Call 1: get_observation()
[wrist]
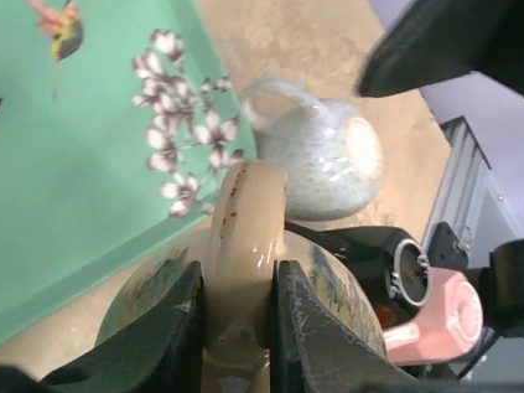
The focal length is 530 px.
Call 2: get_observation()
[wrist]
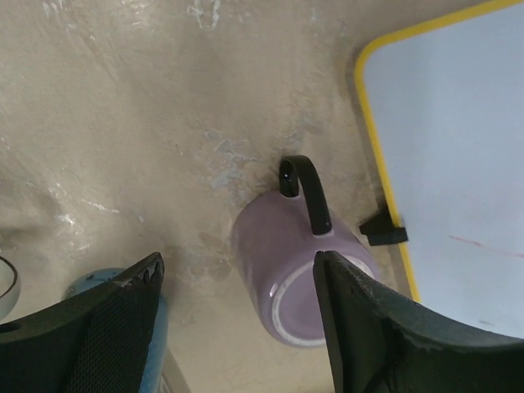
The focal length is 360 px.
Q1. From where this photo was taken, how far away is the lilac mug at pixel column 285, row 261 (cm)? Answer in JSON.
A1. {"result_cm": 21.2}

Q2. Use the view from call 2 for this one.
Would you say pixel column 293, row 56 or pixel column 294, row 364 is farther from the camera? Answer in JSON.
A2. {"result": "pixel column 294, row 364"}

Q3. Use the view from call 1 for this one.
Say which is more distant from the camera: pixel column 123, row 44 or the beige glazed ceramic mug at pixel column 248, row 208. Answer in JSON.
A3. {"result": "pixel column 123, row 44"}

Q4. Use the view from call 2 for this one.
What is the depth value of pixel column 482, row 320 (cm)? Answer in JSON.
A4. {"result_cm": 29.8}

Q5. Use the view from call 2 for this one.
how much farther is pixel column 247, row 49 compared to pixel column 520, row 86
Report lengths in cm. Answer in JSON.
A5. {"result_cm": 4.0}

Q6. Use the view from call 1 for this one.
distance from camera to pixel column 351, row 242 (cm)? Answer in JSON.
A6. {"result_cm": 36.3}

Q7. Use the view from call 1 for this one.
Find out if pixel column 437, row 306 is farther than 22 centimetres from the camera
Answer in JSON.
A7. {"result": true}

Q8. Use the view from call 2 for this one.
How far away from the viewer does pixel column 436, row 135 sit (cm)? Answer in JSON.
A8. {"result_cm": 23.9}

